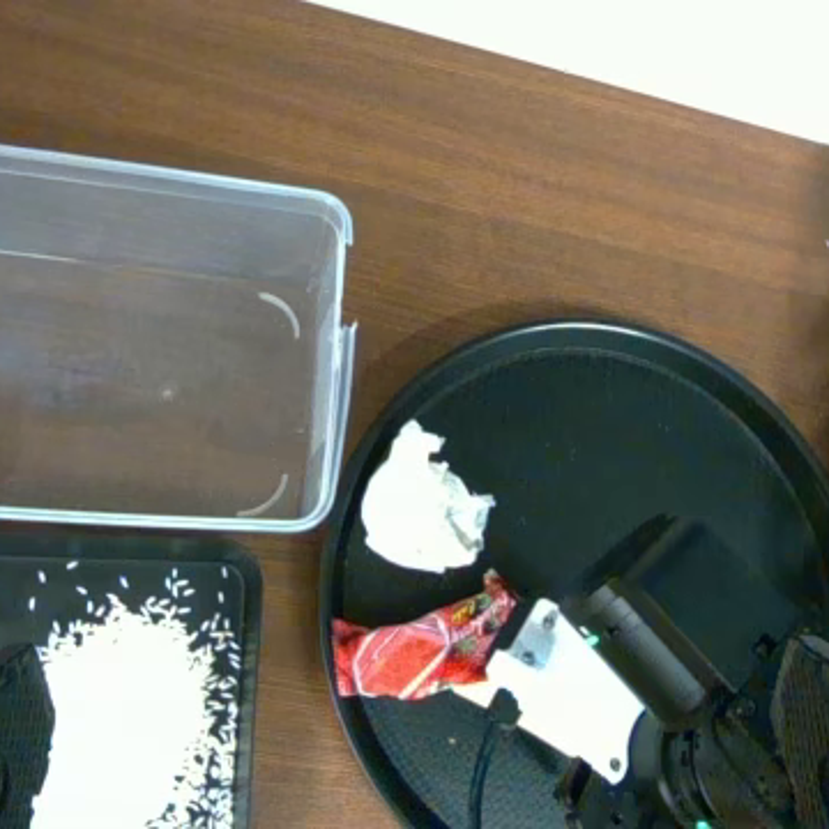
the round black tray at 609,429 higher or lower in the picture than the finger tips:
Higher.
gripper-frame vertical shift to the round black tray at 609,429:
Down: 163 millimeters.
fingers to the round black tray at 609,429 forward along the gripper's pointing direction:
387 millimeters.
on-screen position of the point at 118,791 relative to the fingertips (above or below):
Below.
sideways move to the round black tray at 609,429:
Right: 126 millimeters.
